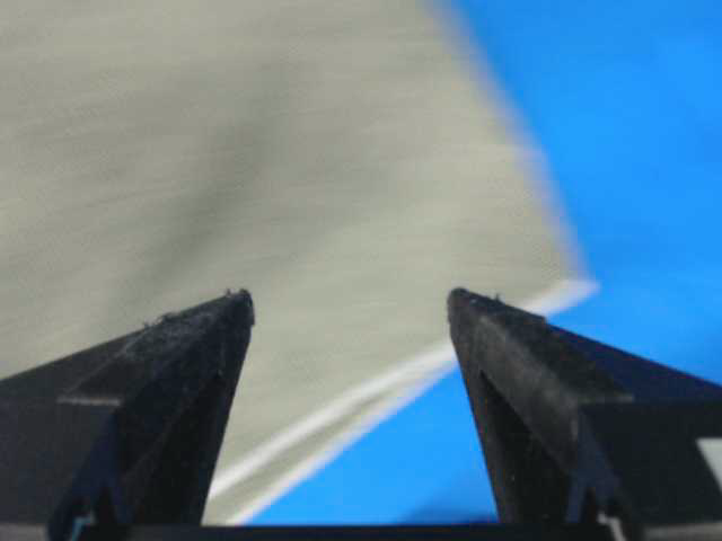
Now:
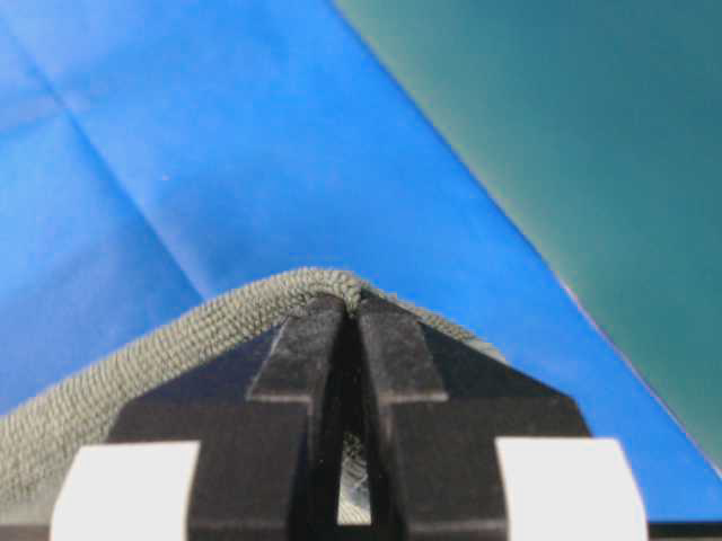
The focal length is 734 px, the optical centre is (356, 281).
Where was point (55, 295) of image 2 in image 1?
out of view
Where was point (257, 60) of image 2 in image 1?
out of view
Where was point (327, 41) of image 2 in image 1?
out of view
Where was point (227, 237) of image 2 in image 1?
out of view
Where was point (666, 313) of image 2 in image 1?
out of view
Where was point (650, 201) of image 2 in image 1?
out of view
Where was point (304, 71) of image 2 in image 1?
out of view
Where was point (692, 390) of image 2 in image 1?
out of view
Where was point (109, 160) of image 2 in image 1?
out of view
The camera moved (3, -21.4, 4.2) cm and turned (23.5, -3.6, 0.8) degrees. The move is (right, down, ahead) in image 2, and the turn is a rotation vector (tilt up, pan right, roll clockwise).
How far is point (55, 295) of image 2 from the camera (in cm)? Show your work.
Same point in image 1: out of view, so can't triangulate
Depth by eye ~ 32.5 cm
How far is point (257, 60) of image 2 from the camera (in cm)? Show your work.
Same point in image 1: out of view, so can't triangulate
Depth by eye ~ 36.8 cm
